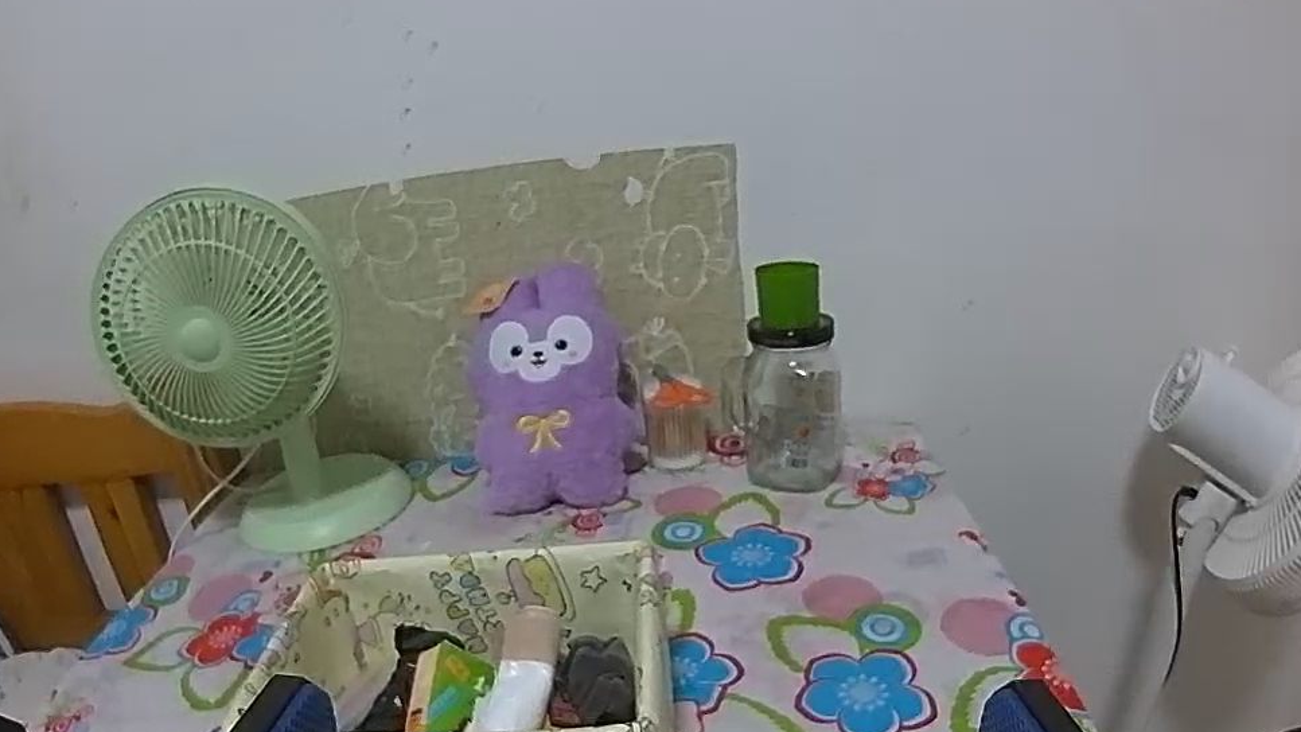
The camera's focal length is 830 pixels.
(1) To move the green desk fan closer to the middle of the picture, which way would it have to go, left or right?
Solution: right
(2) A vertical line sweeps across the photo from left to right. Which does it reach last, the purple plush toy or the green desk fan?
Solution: the purple plush toy
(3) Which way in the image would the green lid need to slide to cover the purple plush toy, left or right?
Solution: left
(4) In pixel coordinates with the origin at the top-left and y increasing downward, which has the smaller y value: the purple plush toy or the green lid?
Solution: the green lid
